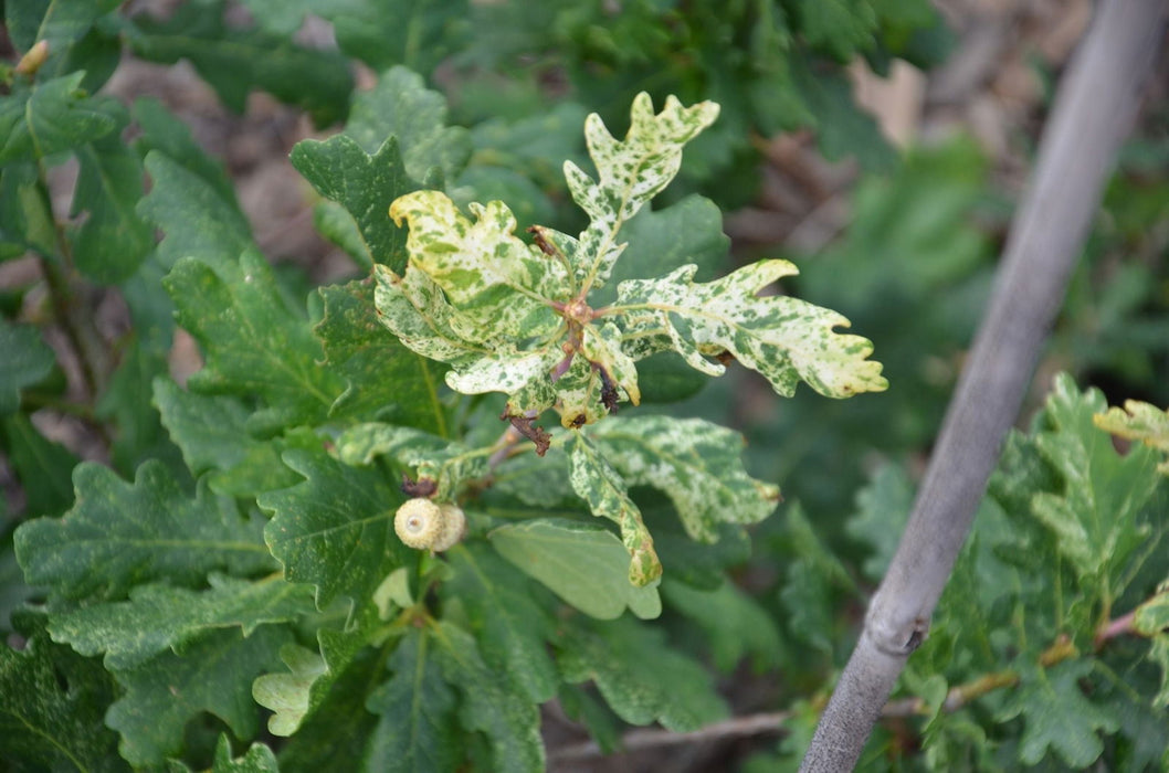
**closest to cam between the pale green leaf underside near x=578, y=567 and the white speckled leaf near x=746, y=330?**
white speckled leaf

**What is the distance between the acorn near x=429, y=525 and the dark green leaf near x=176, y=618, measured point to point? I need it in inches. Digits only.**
3.5

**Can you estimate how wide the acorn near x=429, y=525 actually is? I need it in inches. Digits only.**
0.6

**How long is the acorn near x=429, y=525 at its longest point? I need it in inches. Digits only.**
0.8

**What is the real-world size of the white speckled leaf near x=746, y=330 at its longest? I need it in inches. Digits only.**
2.9

